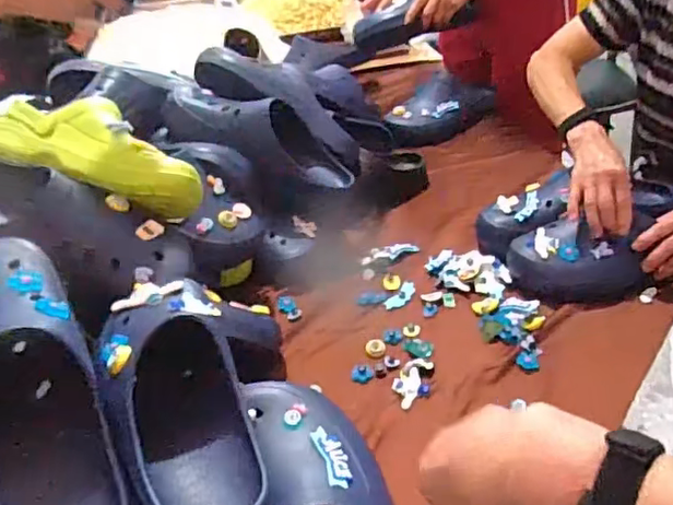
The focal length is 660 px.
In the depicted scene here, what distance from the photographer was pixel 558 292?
85.3cm

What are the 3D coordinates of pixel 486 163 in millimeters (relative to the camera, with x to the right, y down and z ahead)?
(276, -164, 1207)

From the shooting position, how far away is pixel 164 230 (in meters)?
0.728

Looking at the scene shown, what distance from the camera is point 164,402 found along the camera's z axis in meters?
0.506

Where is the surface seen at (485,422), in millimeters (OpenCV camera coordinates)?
(89, 101, 392)

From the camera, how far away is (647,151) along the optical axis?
1092 mm

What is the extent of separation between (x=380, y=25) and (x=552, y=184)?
58.0 centimetres

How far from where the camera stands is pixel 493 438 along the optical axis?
37.1 centimetres

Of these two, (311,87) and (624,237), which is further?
(311,87)

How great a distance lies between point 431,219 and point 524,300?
27.8 cm

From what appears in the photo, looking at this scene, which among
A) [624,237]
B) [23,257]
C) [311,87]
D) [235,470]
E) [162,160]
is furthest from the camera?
[311,87]

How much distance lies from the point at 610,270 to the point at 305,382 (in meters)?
0.418

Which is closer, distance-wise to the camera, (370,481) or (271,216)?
(370,481)

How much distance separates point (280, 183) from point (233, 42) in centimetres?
70.4

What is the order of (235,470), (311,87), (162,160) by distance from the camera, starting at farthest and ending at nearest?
(311,87)
(162,160)
(235,470)

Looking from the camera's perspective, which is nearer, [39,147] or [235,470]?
[235,470]

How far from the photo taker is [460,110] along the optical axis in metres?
1.277

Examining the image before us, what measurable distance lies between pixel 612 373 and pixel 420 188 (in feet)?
1.781

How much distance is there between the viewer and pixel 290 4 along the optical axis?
1.830 m

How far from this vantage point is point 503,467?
0.355 meters

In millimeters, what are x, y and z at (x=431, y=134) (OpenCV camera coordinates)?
(180, -224, 1258)

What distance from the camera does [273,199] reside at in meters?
0.953
